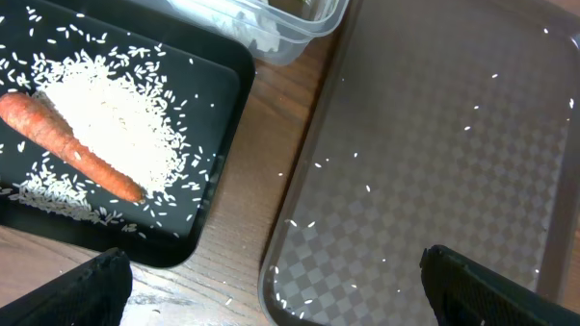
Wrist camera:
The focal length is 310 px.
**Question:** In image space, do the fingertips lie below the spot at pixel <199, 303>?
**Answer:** no

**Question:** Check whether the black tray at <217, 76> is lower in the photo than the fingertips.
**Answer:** no

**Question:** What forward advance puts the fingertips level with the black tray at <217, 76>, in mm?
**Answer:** 218 millimetres

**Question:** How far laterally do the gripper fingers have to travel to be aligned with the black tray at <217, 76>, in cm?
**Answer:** left: 5.2 centimetres

